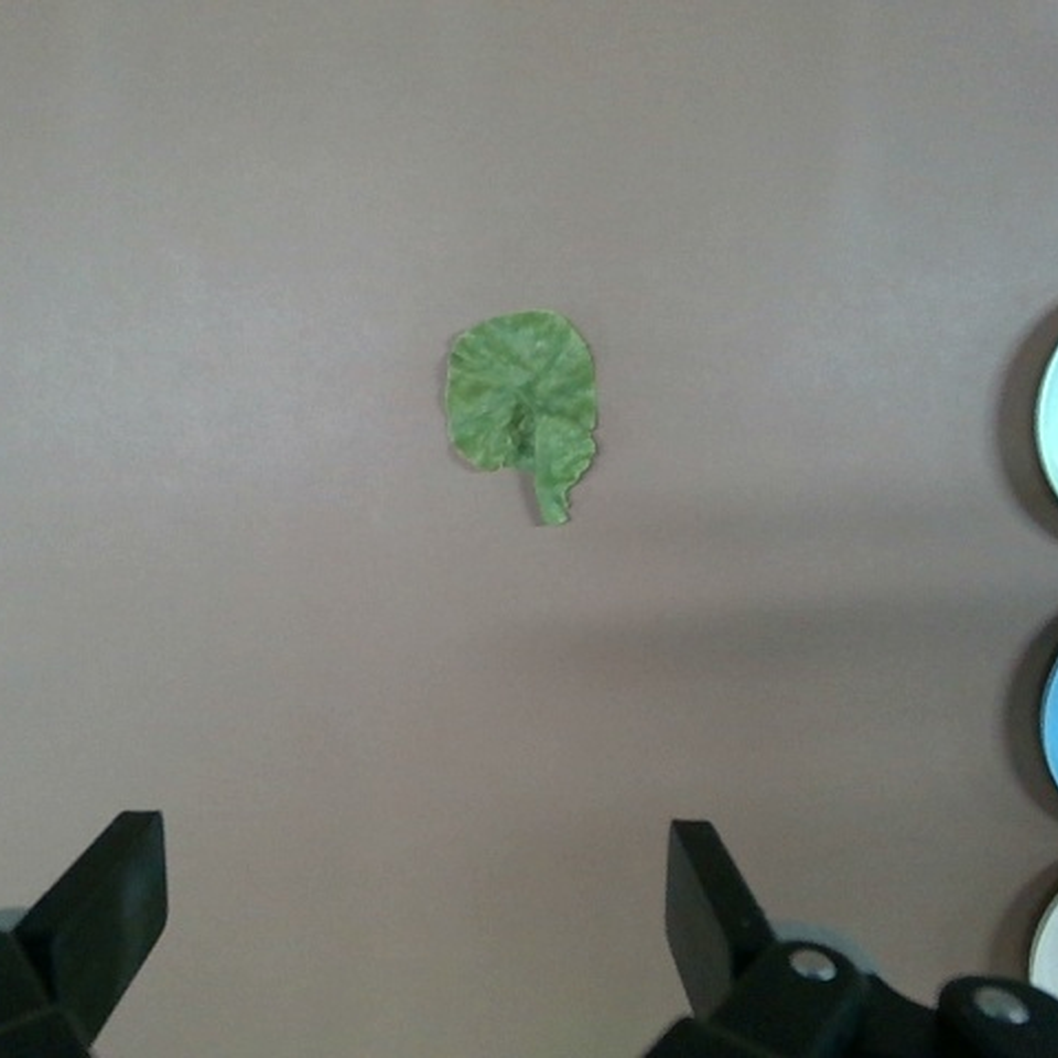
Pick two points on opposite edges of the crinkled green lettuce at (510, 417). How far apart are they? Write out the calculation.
Actual size ≈ 10.3 cm
Edges: (448, 417), (596, 417)
Size in the image = 596 - 448 = 148 px
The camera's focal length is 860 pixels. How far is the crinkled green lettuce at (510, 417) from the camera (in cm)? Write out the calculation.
Depth = focal length × actual size / size in the image = 860 × 10.3 / 148 = 59.9 cm
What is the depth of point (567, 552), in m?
0.612
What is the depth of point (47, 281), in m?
0.589
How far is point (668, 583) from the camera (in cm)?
61.5
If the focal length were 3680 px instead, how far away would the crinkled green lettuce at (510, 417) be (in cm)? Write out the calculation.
Depth = focal length × actual size / size in the image = 3680 × 10.3 / 148 = 256.1 cm
